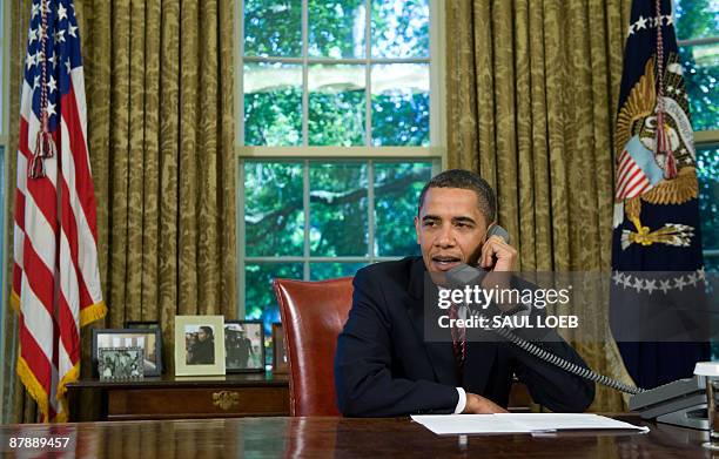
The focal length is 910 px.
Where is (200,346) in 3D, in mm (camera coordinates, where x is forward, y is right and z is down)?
(3783, -664, 490)

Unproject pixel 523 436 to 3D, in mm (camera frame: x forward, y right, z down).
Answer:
(1495, 270, 341)

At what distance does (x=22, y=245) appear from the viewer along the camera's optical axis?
379 centimetres

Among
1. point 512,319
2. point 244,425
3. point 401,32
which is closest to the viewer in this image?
point 244,425

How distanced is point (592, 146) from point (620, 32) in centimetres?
55

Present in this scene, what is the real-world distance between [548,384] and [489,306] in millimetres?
255

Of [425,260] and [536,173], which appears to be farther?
[536,173]

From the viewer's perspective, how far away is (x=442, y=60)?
441cm

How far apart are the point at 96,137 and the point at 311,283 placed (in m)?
1.90

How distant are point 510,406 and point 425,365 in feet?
4.67

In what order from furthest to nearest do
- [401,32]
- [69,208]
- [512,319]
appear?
1. [401,32]
2. [69,208]
3. [512,319]

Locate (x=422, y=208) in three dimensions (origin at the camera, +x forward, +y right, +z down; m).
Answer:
(2.49, 0.17, -0.06)

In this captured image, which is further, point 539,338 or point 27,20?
point 27,20

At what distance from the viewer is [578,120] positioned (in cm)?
430

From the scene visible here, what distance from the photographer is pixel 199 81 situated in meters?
4.13

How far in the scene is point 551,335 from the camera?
91.2 inches

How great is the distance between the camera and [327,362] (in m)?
2.39

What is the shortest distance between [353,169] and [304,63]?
0.57m

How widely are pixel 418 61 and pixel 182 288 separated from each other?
1.60m

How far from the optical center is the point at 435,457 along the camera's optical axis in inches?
49.6

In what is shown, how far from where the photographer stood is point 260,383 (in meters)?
3.46

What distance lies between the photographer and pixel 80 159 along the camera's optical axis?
3.84 metres

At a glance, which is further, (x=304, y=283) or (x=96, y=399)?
(x=96, y=399)
